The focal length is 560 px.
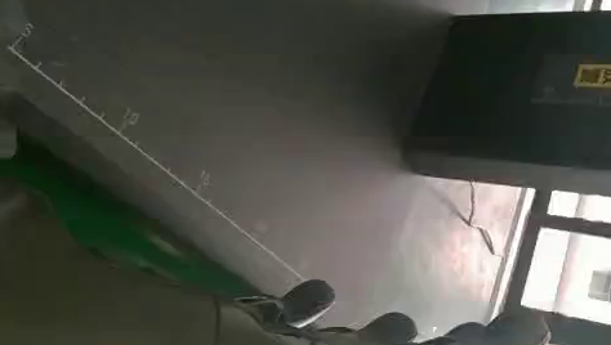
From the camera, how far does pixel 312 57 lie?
32.3 cm

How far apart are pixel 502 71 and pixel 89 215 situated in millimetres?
298

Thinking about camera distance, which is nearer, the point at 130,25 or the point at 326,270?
the point at 130,25

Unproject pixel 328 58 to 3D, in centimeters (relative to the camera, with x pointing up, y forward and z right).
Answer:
(6.8, 33.5, 1.5)

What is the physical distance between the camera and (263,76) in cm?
29.4

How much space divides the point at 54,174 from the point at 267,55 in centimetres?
11.6

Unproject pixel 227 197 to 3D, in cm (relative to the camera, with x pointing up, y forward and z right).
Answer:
(-1.3, 28.6, -3.7)

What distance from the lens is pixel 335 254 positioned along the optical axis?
373 mm

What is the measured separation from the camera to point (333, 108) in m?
0.35

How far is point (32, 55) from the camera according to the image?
0.20 m

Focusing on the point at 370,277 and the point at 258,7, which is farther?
the point at 370,277

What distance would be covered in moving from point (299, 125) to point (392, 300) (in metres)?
0.20

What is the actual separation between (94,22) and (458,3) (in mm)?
334

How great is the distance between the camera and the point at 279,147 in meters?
0.31

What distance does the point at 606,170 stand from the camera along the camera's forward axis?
324 millimetres

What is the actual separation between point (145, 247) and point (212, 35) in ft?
0.34

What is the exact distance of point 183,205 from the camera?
266 mm

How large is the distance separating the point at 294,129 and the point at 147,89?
0.321ft

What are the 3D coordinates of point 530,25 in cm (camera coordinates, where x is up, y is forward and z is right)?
(11.5, 41.2, 17.4)

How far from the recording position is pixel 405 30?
1.318ft

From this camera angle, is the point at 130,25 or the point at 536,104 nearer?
the point at 130,25
